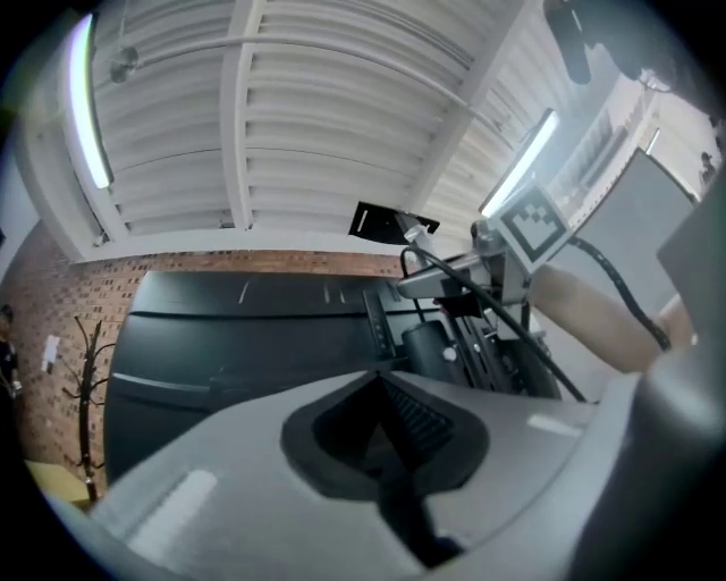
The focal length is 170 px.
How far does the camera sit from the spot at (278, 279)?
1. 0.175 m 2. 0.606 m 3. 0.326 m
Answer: 3.
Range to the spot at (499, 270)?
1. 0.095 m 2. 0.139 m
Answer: 2.
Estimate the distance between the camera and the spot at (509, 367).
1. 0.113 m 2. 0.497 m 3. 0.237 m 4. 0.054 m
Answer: 3.
